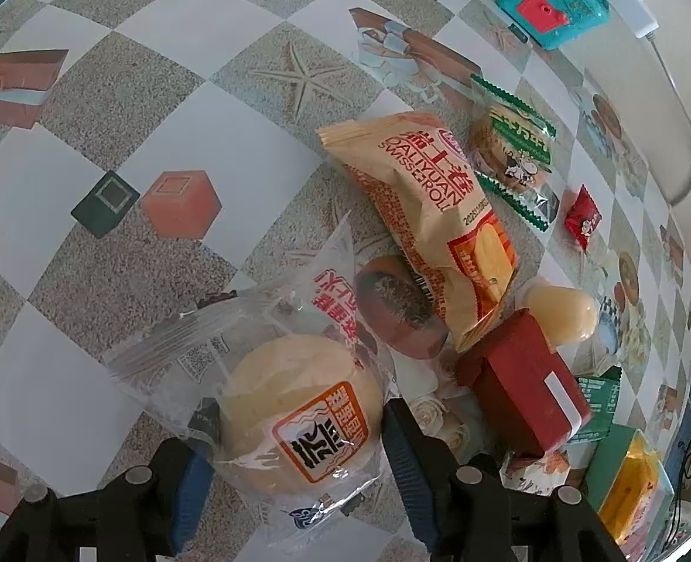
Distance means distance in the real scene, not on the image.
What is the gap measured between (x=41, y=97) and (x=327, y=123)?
0.140m

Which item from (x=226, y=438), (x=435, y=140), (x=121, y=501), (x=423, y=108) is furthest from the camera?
(x=423, y=108)

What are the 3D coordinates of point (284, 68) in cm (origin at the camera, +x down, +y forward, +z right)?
(-10.4, 15.1, -2.6)

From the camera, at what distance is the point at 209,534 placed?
11.5cm

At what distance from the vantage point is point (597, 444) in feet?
0.701

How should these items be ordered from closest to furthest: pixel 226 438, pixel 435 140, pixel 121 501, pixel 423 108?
pixel 121 501
pixel 226 438
pixel 435 140
pixel 423 108

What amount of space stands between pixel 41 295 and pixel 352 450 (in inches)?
5.09

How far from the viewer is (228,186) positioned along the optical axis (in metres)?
0.136

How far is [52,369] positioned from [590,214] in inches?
12.05

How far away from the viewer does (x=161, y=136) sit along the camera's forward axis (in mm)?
128

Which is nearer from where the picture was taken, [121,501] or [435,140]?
[121,501]

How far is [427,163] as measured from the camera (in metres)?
0.125

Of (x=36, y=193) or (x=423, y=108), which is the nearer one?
(x=36, y=193)

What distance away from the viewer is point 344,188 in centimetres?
15.4

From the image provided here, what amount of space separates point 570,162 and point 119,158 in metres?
0.287

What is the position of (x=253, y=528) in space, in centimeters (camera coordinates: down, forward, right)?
(10.4, 12.2, -3.6)

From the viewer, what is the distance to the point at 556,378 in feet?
0.487

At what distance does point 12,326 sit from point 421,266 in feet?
0.560

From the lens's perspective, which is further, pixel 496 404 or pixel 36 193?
pixel 496 404

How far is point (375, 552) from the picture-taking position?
140 mm

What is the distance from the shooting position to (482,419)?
0.553 ft

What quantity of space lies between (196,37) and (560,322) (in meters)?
0.231

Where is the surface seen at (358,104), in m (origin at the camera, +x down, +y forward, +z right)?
(-0.087, 0.163, 0.008)
